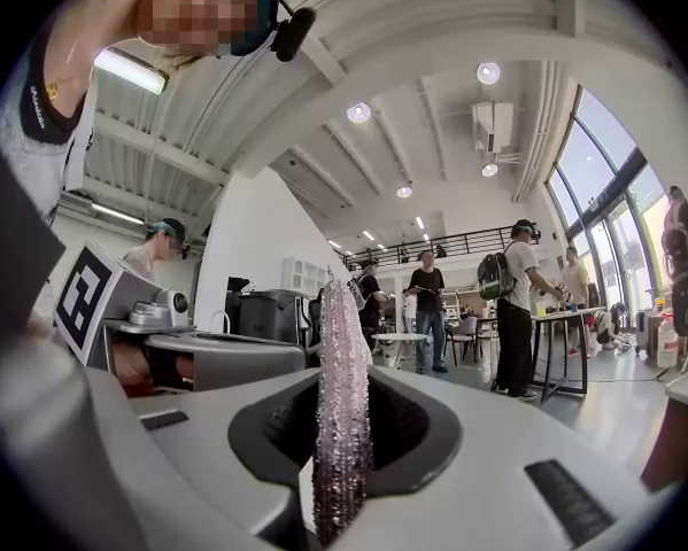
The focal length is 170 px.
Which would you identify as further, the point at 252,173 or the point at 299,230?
the point at 299,230

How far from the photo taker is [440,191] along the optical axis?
5.343 m

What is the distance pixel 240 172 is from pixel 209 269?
44.79 inches

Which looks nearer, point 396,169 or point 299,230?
point 299,230

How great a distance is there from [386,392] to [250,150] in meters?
2.161

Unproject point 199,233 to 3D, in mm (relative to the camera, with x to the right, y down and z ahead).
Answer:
(-2969, -857, 2925)

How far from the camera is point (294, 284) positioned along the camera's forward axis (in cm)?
304.2

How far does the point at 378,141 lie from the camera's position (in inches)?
163.38

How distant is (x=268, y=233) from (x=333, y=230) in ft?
15.068

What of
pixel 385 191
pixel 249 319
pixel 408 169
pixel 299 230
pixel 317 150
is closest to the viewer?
pixel 249 319

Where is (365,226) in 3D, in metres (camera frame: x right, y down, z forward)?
(0.846, -1.908, 6.573)

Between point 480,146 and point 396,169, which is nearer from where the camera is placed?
point 480,146

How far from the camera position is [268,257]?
2.753m

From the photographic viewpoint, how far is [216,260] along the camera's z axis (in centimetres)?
143.3

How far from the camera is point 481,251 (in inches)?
176.08

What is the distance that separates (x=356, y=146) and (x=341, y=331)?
224.80 inches

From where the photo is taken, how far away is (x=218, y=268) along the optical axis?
144.5cm

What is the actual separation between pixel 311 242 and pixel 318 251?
0.910 feet

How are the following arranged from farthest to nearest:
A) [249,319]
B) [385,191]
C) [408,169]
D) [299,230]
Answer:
[385,191]
[408,169]
[299,230]
[249,319]

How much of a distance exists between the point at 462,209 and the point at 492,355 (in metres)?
4.864

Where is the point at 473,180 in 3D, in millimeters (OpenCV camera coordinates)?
(4472, -3310, 4677)

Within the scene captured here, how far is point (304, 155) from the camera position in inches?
170.89

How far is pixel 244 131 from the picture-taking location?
133.2 cm
